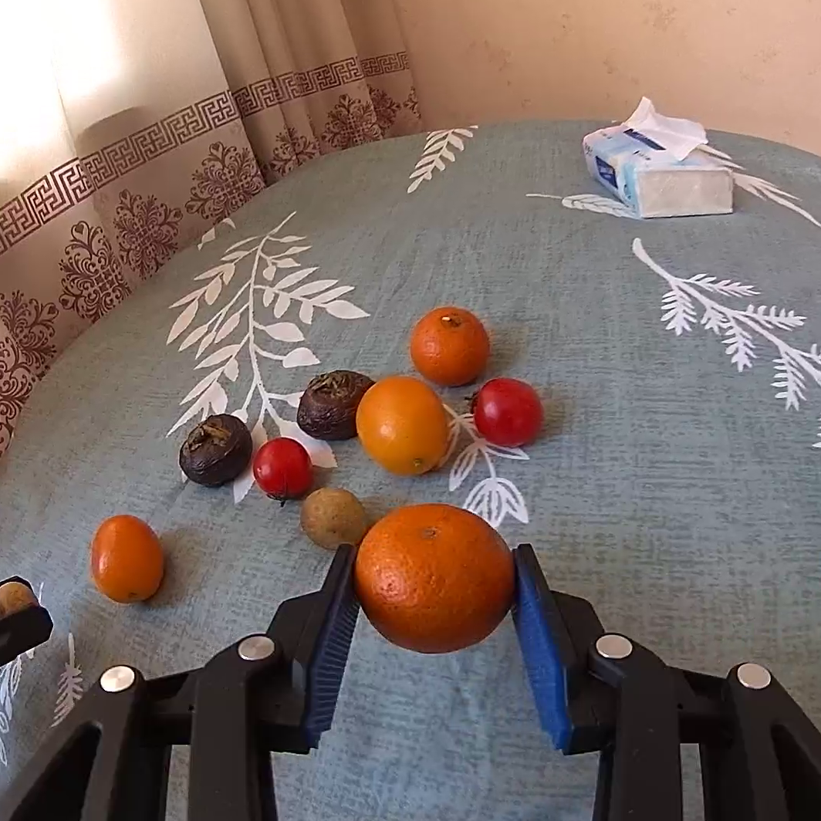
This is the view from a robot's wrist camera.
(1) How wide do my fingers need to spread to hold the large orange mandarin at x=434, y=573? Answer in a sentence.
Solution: My estimate is 38 millimeters.
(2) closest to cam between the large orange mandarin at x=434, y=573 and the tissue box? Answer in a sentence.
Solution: The large orange mandarin is closer to the camera.
